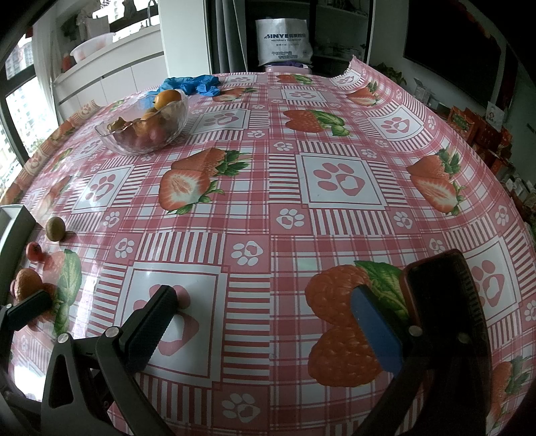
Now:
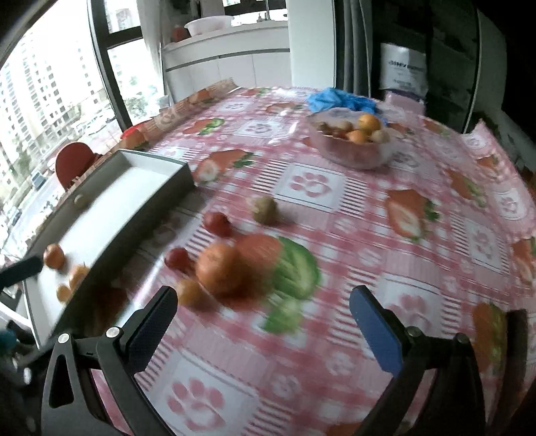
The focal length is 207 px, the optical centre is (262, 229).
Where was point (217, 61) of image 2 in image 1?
[101, 82]
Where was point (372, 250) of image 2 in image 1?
[128, 238]
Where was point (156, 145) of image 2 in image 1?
[27, 192]
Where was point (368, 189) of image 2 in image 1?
[151, 169]
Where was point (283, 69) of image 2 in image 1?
[161, 73]
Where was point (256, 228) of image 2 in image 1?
[56, 247]
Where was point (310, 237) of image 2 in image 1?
[82, 242]
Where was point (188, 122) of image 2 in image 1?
[51, 160]
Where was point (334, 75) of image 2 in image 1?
[210, 64]
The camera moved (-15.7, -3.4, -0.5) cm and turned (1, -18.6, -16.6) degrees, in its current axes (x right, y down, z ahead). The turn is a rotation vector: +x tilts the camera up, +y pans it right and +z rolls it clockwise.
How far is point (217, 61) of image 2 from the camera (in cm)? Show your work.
Same point in image 1: (101, 82)
Lens distortion: too large to triangulate
Estimated depth ≈ 114.7 cm
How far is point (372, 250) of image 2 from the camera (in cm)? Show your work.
Same point in image 1: (128, 238)
Lens distortion: too large to triangulate
Estimated depth ≈ 17.2 cm
